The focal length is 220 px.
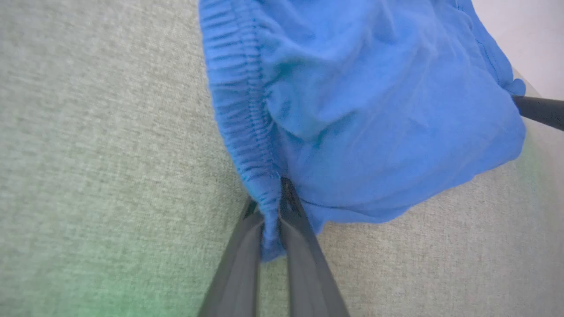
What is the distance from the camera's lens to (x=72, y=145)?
7.5 cm

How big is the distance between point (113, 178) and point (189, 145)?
0.098ft

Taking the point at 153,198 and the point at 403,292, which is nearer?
the point at 153,198

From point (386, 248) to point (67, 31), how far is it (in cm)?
18.0

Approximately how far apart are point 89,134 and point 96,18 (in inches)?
1.95

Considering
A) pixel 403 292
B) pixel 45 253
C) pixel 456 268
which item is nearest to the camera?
pixel 45 253

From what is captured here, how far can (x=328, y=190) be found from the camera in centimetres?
9.9

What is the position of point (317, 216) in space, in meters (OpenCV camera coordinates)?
(0.016, 0.023, 0.100)

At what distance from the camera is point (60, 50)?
7.7 cm

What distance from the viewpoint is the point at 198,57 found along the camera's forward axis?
9.6 centimetres

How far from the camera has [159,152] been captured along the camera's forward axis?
0.09 metres

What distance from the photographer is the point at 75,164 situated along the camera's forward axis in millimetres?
75

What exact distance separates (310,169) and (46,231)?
3.92 inches

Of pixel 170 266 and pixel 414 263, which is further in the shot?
pixel 414 263

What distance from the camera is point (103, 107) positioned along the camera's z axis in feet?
0.26

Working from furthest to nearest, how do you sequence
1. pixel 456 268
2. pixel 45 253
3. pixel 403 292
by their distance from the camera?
pixel 456 268
pixel 403 292
pixel 45 253

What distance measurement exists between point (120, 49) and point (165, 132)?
0.04 m

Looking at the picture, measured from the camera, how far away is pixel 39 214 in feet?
0.23

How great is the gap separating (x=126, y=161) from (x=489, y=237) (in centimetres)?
24.8

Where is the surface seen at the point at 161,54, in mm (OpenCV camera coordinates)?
(-51, -48, 91)

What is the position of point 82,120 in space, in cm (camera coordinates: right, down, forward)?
(-7.3, -1.7, 7.7)

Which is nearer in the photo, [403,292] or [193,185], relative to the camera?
[193,185]

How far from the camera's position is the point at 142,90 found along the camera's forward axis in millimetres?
86
